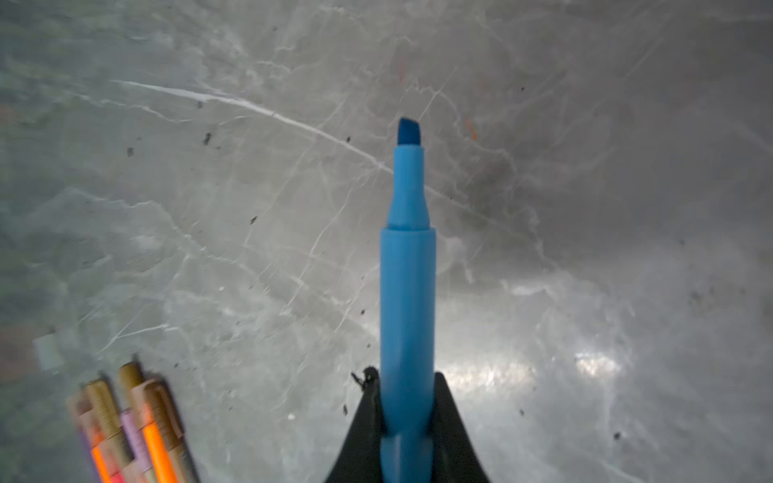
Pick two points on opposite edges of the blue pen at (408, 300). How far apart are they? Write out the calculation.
Real size ≈ 1.4 cm
Opposite edges: (381, 300), (434, 300)
Size in pixels = 434 − 381 = 53 px
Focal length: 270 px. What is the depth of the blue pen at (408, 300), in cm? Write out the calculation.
Distance = focal length × real size ÷ size in pixels = 270 × 1.4 ÷ 53 = 7.1 cm
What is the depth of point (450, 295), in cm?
15.5
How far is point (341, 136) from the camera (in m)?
0.170
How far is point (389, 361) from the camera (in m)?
0.069
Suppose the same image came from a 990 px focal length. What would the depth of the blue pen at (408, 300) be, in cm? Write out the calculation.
Distance = focal length × real size ÷ size in pixels = 990 × 1.4 ÷ 53 = 26.2 cm
